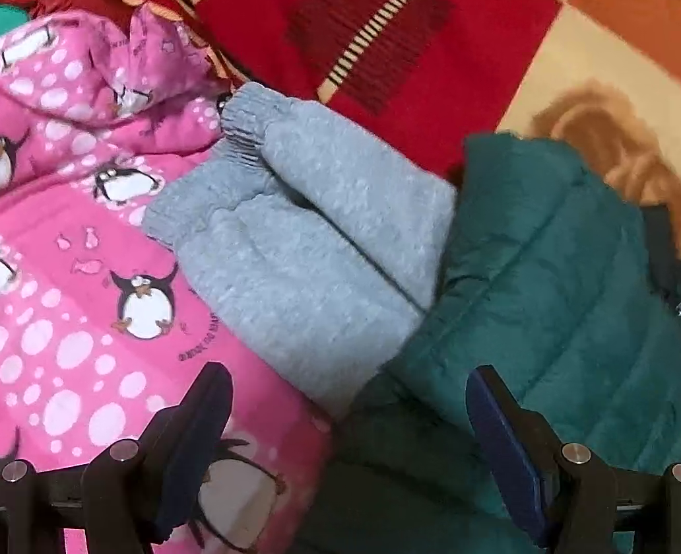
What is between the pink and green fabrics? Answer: A fuzzy grey item with ribbed ends lies between them.
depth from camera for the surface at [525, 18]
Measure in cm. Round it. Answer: 27 centimetres
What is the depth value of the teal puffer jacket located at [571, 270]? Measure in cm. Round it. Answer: 20 centimetres
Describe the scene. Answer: Several soft fabric items lie close together, seen from above with dark gripper fingers along the bottom edge. A pink penguin-print fabric is on the left, a fuzzy grey item with ribbed ends is in the middle, and a quilted dark green item is on the right. Behind them is a colourful cloth in red, cream and orange.
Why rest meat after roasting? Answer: To help it keep its juices
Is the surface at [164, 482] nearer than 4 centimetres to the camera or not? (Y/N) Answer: N
